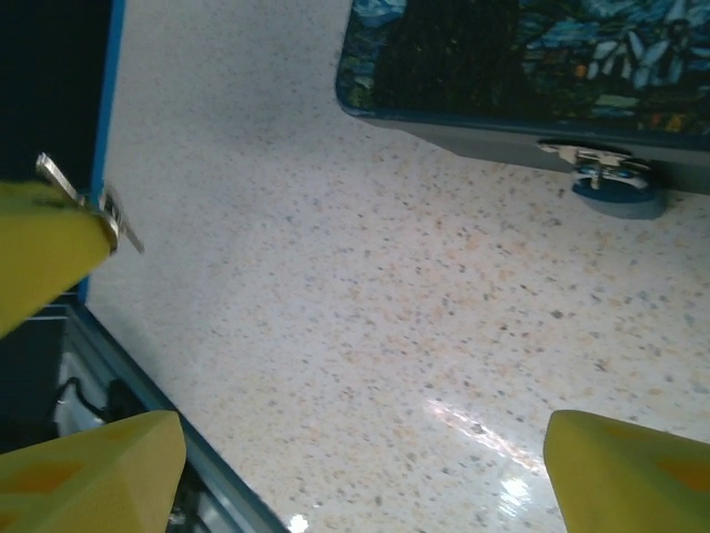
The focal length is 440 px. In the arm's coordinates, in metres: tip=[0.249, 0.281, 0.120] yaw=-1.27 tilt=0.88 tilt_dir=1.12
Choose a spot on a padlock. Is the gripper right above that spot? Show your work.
Padlock: at (608, 183)
Where the gripper would land: (544, 374)
Gap right in the image ≈ 0.036 m
Gap up in the image ≈ 0.064 m
Image right, in the arm's axes = (cos(yaw), sin(yaw)) = (cos(-1.27), sin(-1.27)) = (0.296, -0.955)
Image up, in the arm's axes = (-sin(yaw), cos(yaw)) = (0.955, 0.296)
Move = gap right × image right + gap up × image up = 0.036 × (0.296, -0.955) + 0.064 × (0.955, 0.296) = (0.072, -0.015) m
New position = tip + move = (0.249, 0.281) + (0.072, -0.015) = (0.321, 0.266) m
Distance to move = √(0.072² + (-0.015)²) = 0.074 m
Lined up (within 0.02 m)? 0.074 ≥ 0.02, so no
